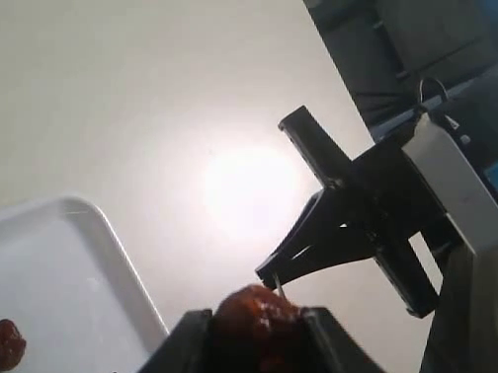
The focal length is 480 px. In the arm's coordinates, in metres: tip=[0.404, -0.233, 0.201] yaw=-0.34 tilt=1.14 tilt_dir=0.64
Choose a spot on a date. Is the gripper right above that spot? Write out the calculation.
Date: at (258, 359)
Going straight down, the gripper lands at: (258, 344)
Offset right in the picture ≈ -0.010 m
Offset up in the picture ≈ -0.006 m
Picture right, in the arm's axes = (cos(yaw), sin(yaw)) = (cos(-0.34), sin(-0.34)) = (0.943, -0.333)
Picture up, in the arm's axes = (-sin(yaw), cos(yaw)) = (0.333, 0.943)
Move = offset right × picture right + offset up × picture up = -0.010 × (0.943, -0.333) + (-0.006) × (0.333, 0.943) = (-0.011, -0.002) m
New position = tip + move = (0.404, -0.233) + (-0.011, -0.002) = (0.393, -0.235) m
Distance to move = √((-0.011)² + (-0.002)²) = 0.011 m
Lined up (within 0.02 m)? 0.011 < 0.02, so yes
